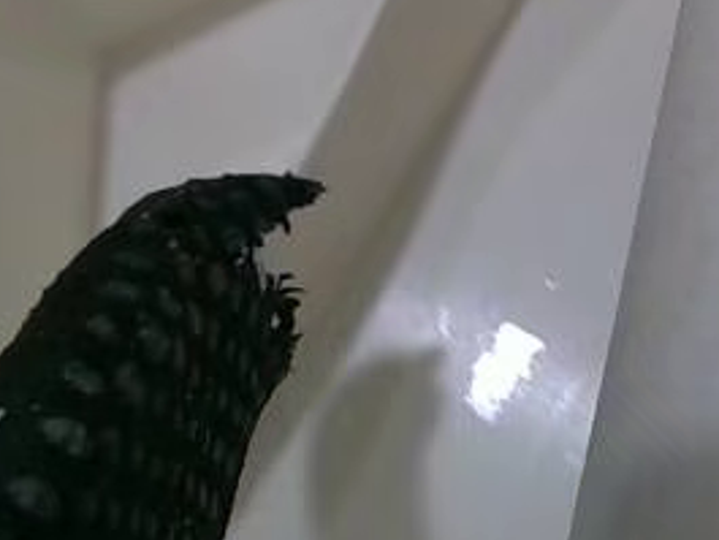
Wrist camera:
**How far does the camera sit from the surface at (405, 93) in millimetres? No need to be exact. Don't use digits.**
One hundred thirty-eight millimetres

**Give me the range from the camera to the surface at (50, 6). Give it in millimetres. No need to be exact. Don't use digits.**
One hundred forty-nine millimetres

**which one closer to camera, the surface at (600, 478) or the surface at (394, 137)?**
The surface at (600, 478)

**Hey, which is nearer the camera, the surface at (682, 310) or the surface at (438, 261)?**
The surface at (682, 310)

**Give me the depth of the surface at (58, 93). Give it in millimetres. No need to be exact. Don't use digits.**
One hundred fifty-two millimetres

